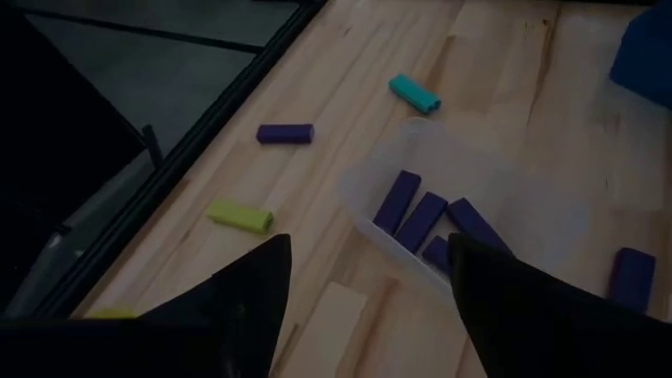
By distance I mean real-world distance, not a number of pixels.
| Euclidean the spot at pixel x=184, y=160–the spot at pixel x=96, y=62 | 2596 millimetres |
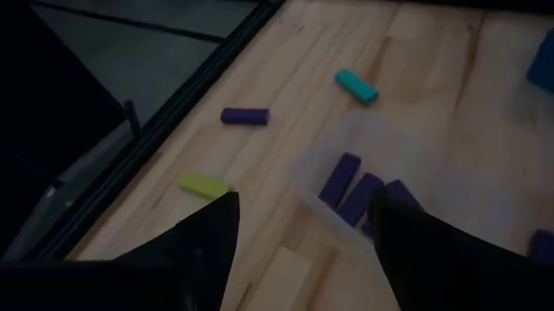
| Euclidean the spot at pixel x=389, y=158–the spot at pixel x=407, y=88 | 136 millimetres |
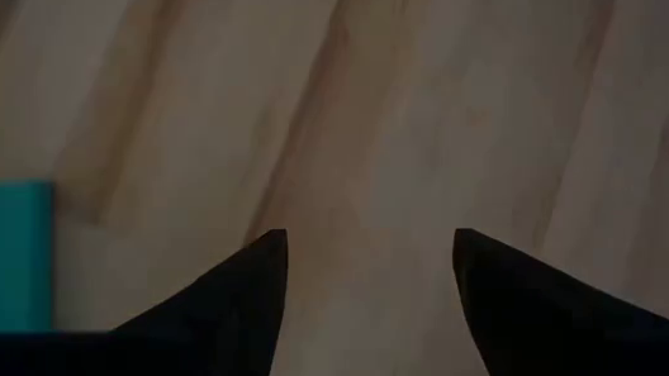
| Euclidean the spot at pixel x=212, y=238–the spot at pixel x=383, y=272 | 83 millimetres |
